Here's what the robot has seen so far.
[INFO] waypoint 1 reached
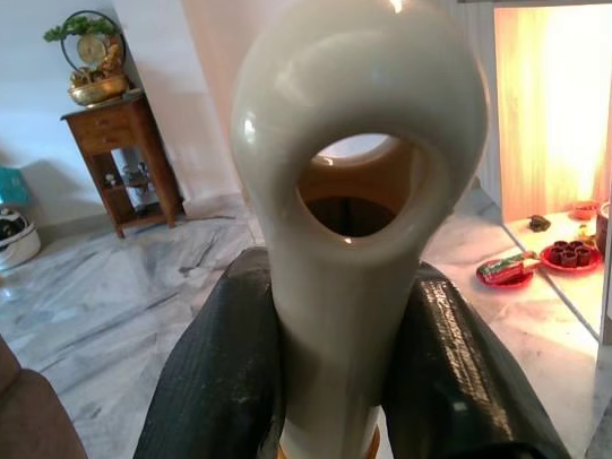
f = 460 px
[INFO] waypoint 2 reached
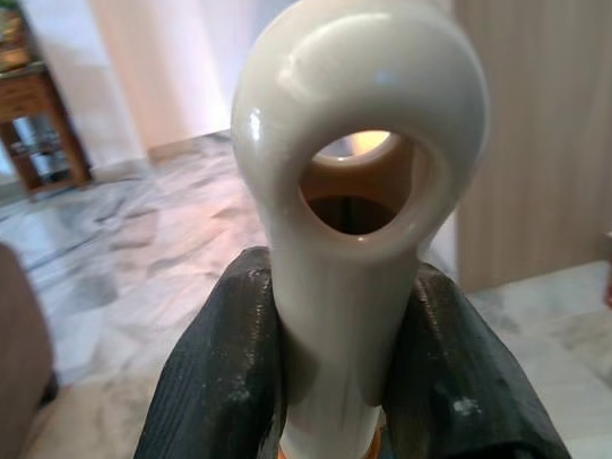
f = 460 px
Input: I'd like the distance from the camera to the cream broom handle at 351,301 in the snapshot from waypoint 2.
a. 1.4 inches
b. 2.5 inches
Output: b.
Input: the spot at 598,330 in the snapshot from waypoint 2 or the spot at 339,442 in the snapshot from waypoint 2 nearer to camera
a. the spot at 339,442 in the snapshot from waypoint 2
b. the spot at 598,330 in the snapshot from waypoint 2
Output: a.
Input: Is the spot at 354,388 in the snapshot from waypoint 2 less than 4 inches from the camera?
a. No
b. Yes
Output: b.
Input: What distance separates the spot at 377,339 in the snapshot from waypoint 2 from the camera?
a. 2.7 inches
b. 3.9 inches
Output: a.
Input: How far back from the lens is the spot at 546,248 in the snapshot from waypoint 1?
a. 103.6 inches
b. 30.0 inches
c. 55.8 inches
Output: c.
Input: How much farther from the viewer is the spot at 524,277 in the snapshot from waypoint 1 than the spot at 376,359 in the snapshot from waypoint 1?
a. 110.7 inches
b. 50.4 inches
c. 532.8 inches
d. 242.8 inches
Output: b.
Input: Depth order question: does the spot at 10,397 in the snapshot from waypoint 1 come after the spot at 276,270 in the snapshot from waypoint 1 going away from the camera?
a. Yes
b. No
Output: a.
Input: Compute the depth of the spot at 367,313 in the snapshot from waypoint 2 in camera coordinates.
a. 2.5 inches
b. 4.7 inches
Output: a.
